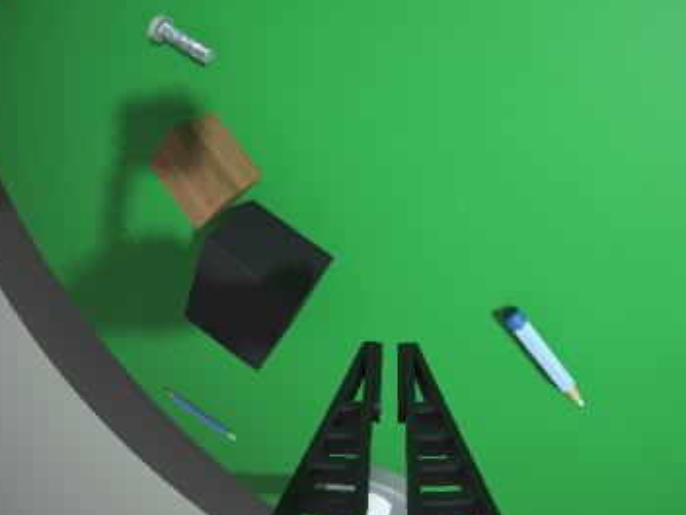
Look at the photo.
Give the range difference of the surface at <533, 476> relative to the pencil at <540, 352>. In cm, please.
~8.0 cm.
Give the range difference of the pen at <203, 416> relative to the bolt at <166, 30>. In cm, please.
~23.6 cm.
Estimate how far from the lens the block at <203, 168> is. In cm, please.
~18.7 cm.
